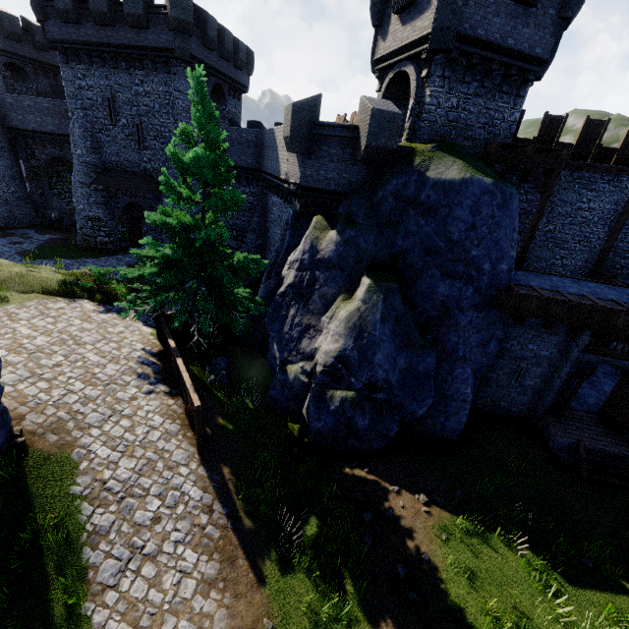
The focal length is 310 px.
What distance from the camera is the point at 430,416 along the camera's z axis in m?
12.3

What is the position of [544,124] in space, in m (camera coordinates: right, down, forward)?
(11.71, -9.66, 15.98)

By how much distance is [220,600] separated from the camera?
708cm

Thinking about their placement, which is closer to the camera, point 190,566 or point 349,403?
point 190,566

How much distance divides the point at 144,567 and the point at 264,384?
794 cm

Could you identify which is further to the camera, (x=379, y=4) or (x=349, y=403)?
(x=379, y=4)

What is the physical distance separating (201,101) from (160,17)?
15.3m

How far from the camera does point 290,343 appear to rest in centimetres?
1322

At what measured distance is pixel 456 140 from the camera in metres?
13.9

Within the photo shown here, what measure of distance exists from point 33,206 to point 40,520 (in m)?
36.6

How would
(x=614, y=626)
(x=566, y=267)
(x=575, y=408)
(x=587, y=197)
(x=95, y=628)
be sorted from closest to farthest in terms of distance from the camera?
(x=95, y=628), (x=614, y=626), (x=575, y=408), (x=587, y=197), (x=566, y=267)

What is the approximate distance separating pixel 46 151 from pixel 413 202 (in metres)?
35.2

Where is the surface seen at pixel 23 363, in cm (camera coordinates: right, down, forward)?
(-944, 158, 1019)

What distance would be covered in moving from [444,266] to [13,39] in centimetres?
4130

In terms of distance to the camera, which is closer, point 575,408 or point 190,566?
point 190,566

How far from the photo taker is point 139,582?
23.0ft

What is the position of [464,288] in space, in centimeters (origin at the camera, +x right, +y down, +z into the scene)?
(569, -99, 1193)

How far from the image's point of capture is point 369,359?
36.4 ft

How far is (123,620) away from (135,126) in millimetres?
27946

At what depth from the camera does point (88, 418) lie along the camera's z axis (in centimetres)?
938

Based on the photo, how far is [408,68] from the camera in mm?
13570

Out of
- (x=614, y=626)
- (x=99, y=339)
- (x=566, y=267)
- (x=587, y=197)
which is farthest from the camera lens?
(x=566, y=267)

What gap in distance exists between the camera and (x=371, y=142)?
12.1m
